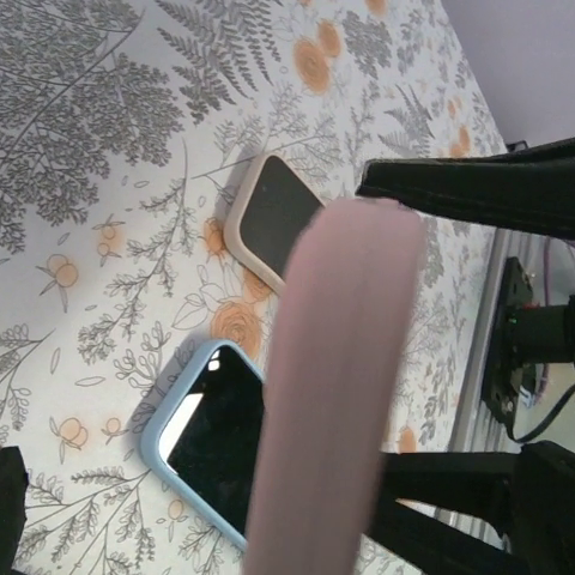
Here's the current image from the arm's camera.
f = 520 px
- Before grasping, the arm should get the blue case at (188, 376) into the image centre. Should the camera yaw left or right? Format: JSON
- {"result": "left"}
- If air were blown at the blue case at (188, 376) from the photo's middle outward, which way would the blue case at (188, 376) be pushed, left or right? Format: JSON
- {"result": "left"}
